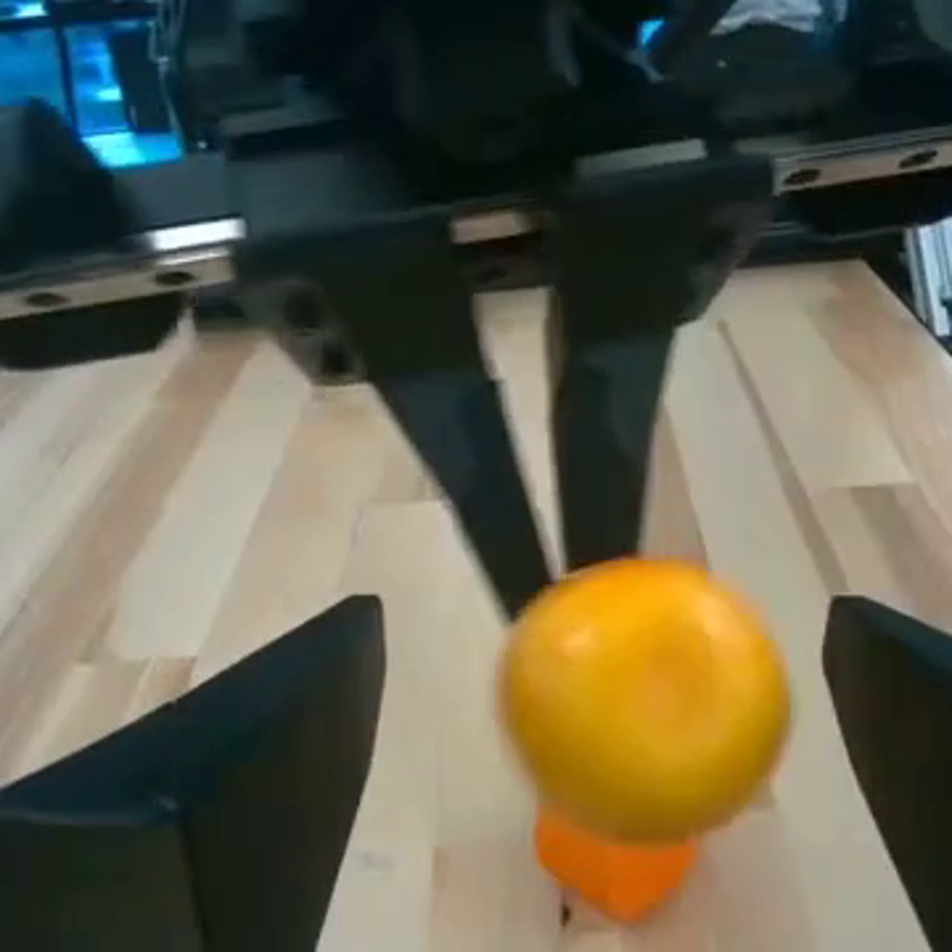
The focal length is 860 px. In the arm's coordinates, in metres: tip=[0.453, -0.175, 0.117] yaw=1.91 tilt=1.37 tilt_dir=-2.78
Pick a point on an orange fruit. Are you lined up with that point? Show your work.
Orange fruit: pixel (646, 694)
Going straight down, the gripper lands at: (622, 634)
Gap right in the image ≈ 0.002 m
Gap up in the image ≈ -0.006 m
Image right, in the arm's axes = (cos(yaw), sin(yaw)) = (cos(1.91), sin(1.91)) = (-0.333, 0.943)
Image up, in the arm's axes = (-sin(yaw), cos(yaw)) = (-0.943, -0.333)
Move = gap right * image right + gap up * image up = 0.002 * (-0.333, 0.943) + (-0.006) * (-0.943, -0.333) = (0.005, 0.004) m
Goal = tip + move = (0.453, -0.175) + (0.005, 0.004) = (0.458, -0.171) m
Length of the move = sqrt(0.005^2 + 0.004^2) = 0.006 m
Lined up (within 0.02 m)? 0.006 < 0.02, so yes
